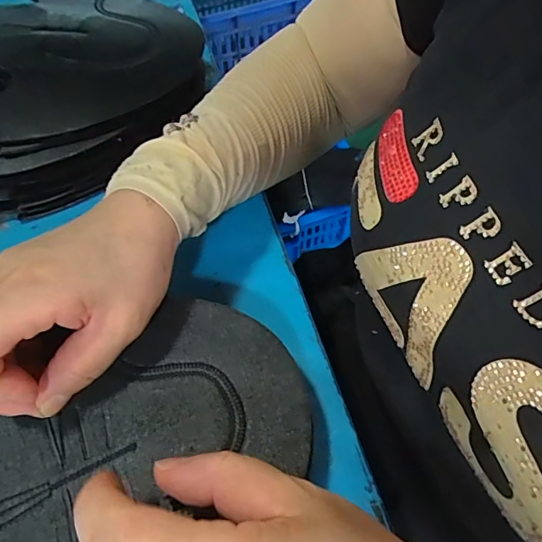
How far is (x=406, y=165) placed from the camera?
0.201m

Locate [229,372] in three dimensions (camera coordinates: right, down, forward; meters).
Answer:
(-0.022, 0.053, 0.237)

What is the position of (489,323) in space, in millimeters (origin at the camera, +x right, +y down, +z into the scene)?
(81, 20, 175)

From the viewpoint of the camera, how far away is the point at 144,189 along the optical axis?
0.228m

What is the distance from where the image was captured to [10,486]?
8.10 inches

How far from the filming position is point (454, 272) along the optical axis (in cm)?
18.4

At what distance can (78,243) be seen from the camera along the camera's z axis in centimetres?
20.0

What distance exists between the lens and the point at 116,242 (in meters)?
0.207

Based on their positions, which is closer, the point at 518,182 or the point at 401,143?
the point at 518,182

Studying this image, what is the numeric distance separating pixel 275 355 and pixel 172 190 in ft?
0.332

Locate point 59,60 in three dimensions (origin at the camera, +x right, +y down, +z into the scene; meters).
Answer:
(-0.156, -0.155, 0.330)

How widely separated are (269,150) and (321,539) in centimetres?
21.9

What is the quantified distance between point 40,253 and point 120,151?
0.183m

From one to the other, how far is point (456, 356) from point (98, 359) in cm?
15.6

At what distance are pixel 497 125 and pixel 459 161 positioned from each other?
0.018m

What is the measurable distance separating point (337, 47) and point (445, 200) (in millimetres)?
165

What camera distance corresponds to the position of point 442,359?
190 mm

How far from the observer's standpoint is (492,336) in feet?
0.570

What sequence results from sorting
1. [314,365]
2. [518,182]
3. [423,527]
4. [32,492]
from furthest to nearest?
[423,527]
[314,365]
[32,492]
[518,182]

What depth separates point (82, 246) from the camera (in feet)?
0.655

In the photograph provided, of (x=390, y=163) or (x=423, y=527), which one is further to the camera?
(x=423, y=527)

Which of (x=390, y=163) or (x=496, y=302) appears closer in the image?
(x=496, y=302)

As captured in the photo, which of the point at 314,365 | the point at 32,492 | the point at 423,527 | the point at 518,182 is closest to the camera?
the point at 518,182
